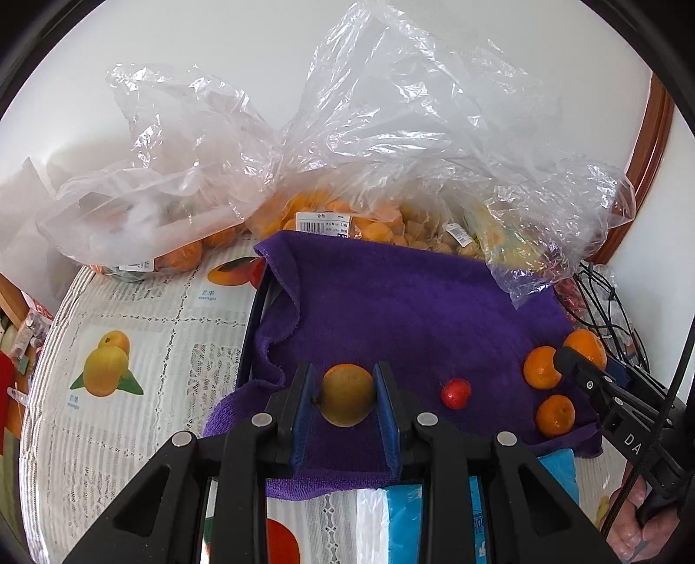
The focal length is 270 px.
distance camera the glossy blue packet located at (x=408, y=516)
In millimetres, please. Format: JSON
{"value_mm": 92}
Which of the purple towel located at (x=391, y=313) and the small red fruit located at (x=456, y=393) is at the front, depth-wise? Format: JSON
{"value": "small red fruit"}
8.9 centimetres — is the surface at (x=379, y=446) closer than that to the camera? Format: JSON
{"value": false}
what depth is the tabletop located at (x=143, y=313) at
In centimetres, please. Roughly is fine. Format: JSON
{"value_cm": 20}
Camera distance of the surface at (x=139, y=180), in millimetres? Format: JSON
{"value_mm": 133}
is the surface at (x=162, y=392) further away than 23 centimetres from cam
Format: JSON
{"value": false}
